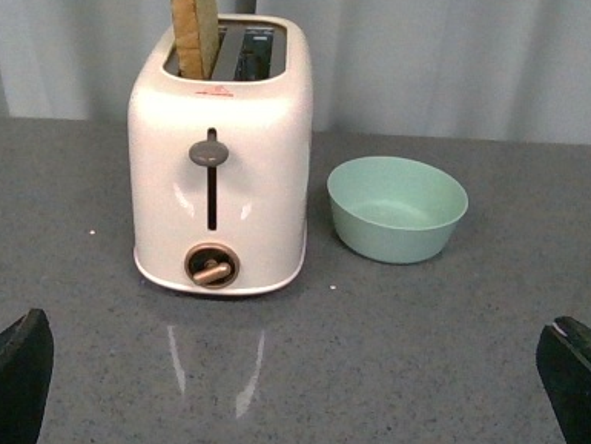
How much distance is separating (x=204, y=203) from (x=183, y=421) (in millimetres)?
139

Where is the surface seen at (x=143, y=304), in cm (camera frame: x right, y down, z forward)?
(-11.6, 6.3, 45.9)

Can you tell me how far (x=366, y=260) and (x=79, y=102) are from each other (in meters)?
0.410

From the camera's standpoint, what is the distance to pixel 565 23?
0.675 m

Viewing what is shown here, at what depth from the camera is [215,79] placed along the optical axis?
16.77 inches

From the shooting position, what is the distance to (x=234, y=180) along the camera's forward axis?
39.7cm

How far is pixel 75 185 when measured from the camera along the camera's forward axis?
1.976 feet

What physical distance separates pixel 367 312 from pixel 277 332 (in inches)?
2.90

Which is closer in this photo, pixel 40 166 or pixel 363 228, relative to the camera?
pixel 363 228

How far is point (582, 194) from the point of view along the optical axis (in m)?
0.661

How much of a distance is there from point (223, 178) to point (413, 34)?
1.228 feet

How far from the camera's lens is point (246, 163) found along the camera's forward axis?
0.392 meters

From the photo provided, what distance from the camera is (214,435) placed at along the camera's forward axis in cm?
36.8

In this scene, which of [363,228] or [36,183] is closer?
[363,228]

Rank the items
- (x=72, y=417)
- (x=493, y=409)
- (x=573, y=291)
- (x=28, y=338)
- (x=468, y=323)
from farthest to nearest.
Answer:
(x=573, y=291)
(x=468, y=323)
(x=493, y=409)
(x=72, y=417)
(x=28, y=338)

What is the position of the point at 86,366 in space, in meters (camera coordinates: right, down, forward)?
(-0.141, 0.097, 0.403)

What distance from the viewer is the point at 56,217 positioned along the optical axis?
551 millimetres

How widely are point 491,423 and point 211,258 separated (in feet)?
0.687

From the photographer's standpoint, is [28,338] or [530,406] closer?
[28,338]

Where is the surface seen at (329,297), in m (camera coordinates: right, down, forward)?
(0.025, 0.058, 0.486)

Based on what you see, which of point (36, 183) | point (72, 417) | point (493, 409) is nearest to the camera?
point (72, 417)

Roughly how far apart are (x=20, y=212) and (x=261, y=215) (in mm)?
270

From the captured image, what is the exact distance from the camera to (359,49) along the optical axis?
690 mm
